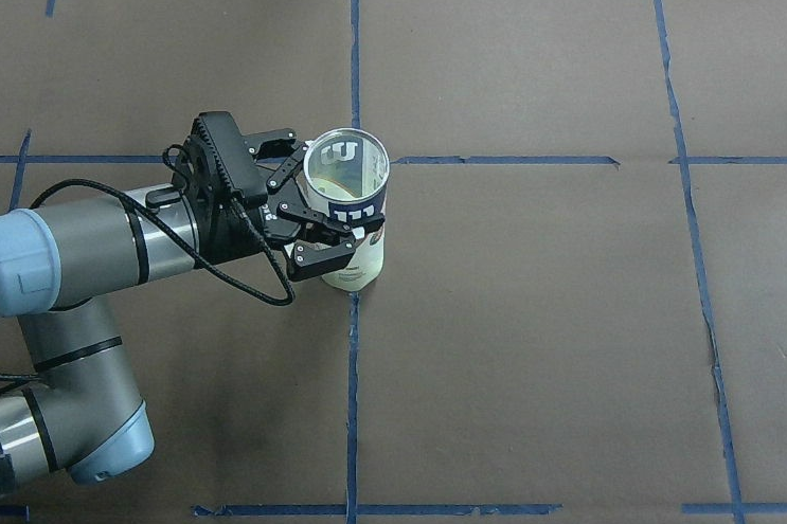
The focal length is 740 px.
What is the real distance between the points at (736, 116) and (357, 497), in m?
0.651
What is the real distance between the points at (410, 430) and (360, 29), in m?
0.516
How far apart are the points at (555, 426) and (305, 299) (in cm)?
30.4
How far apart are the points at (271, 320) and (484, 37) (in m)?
0.461
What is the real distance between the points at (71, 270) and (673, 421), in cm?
61.9
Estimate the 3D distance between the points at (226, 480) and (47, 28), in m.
0.624
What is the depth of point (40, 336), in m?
0.621
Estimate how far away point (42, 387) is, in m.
0.621
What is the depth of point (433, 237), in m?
0.862
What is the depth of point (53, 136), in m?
0.902
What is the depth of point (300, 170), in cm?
66.6
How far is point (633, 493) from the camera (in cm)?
76.5
